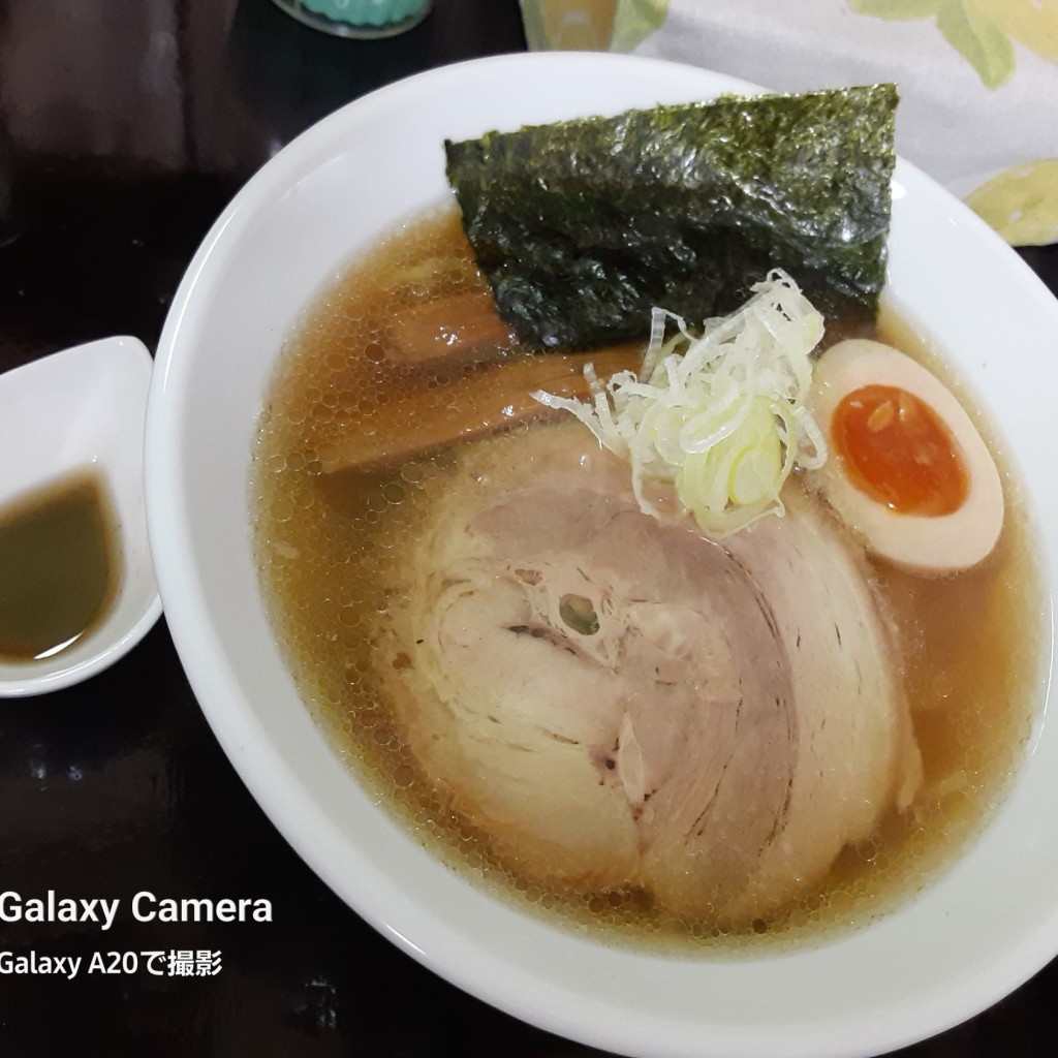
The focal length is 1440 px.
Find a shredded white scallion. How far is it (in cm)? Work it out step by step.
Pixel: (716, 408)
Edges: (631, 474), (822, 321)
Size in pixels = sqrt((822 - 631)^2 + (474 - 321)^2) = 245 px
True size: about 5.2 cm
Depth = focal length * true size / size in pixels = 1440 * 5.2 / 245 = 30.6 cm
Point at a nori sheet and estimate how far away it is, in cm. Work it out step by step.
Pixel: (679, 212)
Edges: (470, 240), (889, 183)
Size in pixels = sqrt((889 - 470)^2 + (240 - 183)^2) = 423 px
True size: about 9.1 cm
Depth = focal length * true size / size in pixels = 1440 * 9.1 / 423 = 31.0 cm
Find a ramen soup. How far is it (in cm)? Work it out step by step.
Pixel: (638, 619)
Edges: (257, 455), (1003, 778)
Size in pixels = sqrt((1003 - 257)^2 + (778 - 455)^2) = 813 px
True size: about 16.7 cm
Depth = focal length * true size / size in pixels = 1440 * 16.7 / 813 = 29.6 cm
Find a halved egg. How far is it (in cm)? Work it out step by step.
Pixel: (904, 459)
Edges: (836, 345), (967, 567)
Size in pixels = sqrt((967 - 836)^2 + (567 - 345)^2) = 258 px
True size: about 5.7 cm
Depth = focal length * true size / size in pixels = 1440 * 5.7 / 258 = 31.8 cm
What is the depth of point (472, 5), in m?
0.38
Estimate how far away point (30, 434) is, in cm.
30.9
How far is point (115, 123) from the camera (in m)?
0.34
